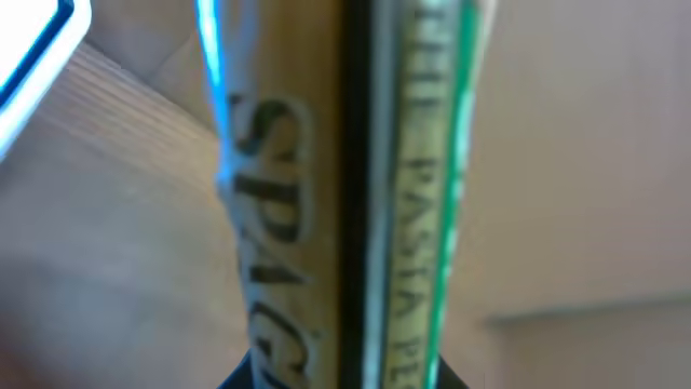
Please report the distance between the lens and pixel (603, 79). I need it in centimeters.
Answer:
27.0 cm
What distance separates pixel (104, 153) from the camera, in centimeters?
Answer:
24.2 cm
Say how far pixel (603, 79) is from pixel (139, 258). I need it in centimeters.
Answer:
36.7 cm
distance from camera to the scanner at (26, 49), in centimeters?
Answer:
15.9 cm
